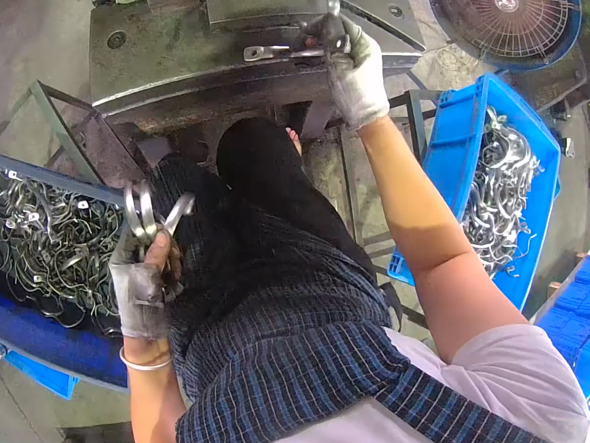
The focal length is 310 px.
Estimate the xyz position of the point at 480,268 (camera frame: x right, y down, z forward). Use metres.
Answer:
(0.205, 0.054, 0.290)

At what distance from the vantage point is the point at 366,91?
0.860ft

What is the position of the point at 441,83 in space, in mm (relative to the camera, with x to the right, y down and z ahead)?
(684, -646, 1204)

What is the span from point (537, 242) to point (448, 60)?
1104mm

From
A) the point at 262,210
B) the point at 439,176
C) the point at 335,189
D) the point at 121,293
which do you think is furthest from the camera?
the point at 335,189

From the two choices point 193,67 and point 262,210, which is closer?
point 193,67

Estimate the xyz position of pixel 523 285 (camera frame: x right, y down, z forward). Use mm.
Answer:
(577, 168, 599)

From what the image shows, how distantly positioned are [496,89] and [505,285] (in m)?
0.478

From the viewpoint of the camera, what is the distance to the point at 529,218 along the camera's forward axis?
1.887ft

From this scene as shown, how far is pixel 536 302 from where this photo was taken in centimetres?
145.7

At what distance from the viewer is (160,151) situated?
2.410 ft

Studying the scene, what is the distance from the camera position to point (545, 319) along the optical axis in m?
1.275

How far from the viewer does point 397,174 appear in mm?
301

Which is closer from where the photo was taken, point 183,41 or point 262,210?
point 183,41

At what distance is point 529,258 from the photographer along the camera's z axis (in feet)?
1.886

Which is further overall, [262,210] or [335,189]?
[335,189]

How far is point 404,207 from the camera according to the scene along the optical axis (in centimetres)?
30.8

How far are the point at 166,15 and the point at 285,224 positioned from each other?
34.2 centimetres

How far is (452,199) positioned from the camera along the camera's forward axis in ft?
1.646

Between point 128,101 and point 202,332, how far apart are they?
310mm

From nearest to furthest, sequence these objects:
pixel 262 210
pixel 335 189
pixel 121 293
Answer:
pixel 121 293 < pixel 262 210 < pixel 335 189

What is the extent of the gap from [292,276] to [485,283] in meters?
0.256

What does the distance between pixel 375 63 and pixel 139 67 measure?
0.815 feet
